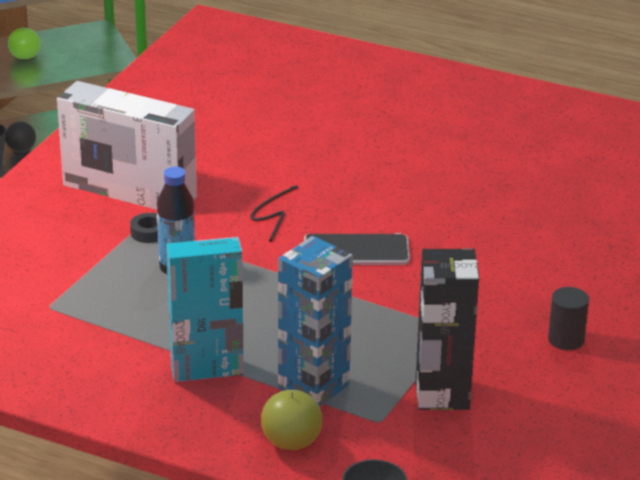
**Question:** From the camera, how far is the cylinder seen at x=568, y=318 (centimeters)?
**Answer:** 262 cm

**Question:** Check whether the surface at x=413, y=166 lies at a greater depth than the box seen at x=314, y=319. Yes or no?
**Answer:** Yes

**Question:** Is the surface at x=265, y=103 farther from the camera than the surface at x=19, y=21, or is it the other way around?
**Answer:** The surface at x=19, y=21

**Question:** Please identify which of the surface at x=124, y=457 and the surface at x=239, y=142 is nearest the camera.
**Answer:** The surface at x=124, y=457

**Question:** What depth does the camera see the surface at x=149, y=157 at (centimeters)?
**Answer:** 289 cm

